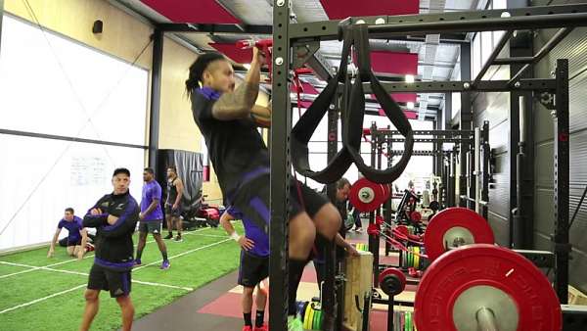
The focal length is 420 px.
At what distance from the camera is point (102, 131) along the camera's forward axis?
8016 millimetres

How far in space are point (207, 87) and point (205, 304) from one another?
2.97 metres

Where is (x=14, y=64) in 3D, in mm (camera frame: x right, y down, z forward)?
(-4175, -1514, 6211)

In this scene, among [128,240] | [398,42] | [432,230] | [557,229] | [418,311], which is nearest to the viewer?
[418,311]

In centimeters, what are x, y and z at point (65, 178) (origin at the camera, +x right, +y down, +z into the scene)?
(-398, 23, 723)

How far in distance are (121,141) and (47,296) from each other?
194 inches

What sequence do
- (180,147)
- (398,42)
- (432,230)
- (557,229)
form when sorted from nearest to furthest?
(557,229)
(432,230)
(398,42)
(180,147)

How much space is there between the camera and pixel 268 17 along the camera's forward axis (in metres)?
8.23

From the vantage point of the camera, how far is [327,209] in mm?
1748

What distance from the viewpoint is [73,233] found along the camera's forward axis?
6203 millimetres

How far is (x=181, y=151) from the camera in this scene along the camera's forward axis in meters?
9.95

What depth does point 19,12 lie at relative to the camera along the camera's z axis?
20.4ft

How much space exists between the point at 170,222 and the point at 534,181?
6263 millimetres

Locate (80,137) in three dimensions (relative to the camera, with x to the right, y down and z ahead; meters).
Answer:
(-3.82, -0.50, 7.47)

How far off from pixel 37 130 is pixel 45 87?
0.72m

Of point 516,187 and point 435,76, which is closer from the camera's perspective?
point 516,187

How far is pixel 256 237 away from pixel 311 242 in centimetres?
144

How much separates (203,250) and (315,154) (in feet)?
31.5

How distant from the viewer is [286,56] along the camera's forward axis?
4.61 ft

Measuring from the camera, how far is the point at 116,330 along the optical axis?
3305mm

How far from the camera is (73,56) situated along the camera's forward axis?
7316mm

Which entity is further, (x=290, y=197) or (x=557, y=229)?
(x=557, y=229)

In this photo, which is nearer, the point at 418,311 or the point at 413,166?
the point at 418,311
